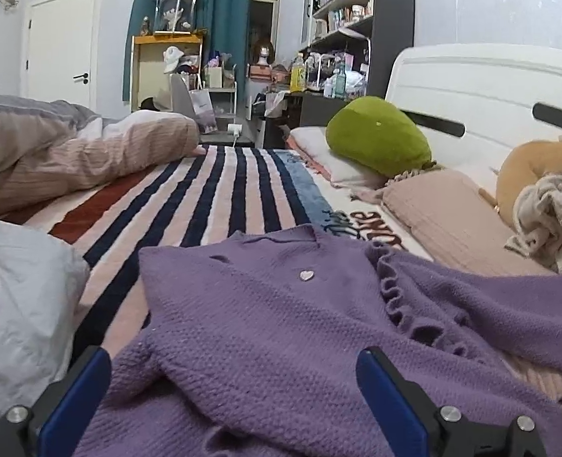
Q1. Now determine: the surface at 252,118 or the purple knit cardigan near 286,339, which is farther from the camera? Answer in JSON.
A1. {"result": "surface at 252,118"}

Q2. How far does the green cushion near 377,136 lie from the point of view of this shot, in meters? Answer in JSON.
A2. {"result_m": 0.850}

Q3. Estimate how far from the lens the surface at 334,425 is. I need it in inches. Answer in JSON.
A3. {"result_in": 6.5}

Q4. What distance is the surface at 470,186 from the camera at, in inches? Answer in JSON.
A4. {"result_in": 26.5}

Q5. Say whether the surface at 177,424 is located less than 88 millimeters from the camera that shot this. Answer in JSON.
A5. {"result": false}

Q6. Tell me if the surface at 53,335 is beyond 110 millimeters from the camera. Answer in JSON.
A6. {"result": true}

